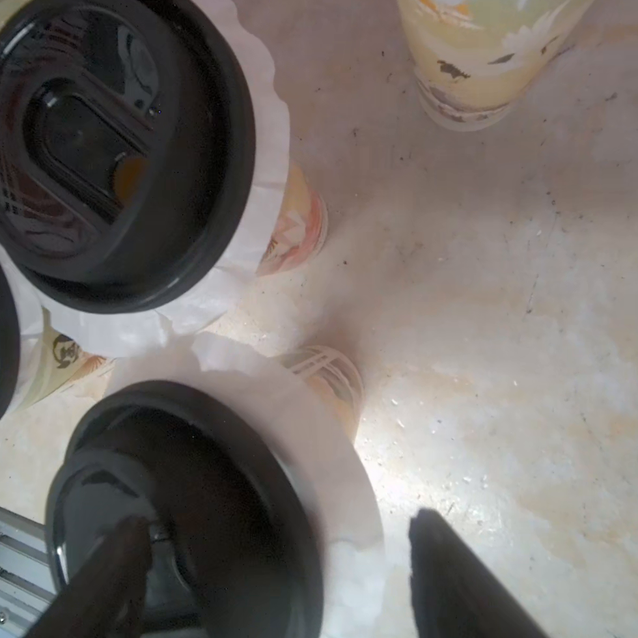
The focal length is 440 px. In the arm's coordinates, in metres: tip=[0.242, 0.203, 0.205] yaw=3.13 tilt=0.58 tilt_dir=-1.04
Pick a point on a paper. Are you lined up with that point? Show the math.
Paper: at (357, 528)
Where the gripper would land: (300, 516)
Gap right in the image ≈ 0.013 m
Gap up in the image ≈ -0.004 m
Image right, in the arm's axes = (cos(yaw), sin(yaw)) = (cos(3.13), sin(3.13)) = (-1.000, 0.012)
Image up, in the arm's axes = (-sin(yaw), cos(yaw)) = (-0.012, -1.000)
Move = gap right × image right + gap up × image up = 0.013 × (-1.000, 0.012) + (-0.004) × (-0.012, -1.000) = (-0.013, 0.004) m
New position = tip + move = (0.242, 0.203) + (-0.013, 0.004) = (0.229, 0.207) m
Distance to move = √((-0.013)² + 0.004²) = 0.014 m
Lined up (within 0.02 m)? 0.014 < 0.02, so yes
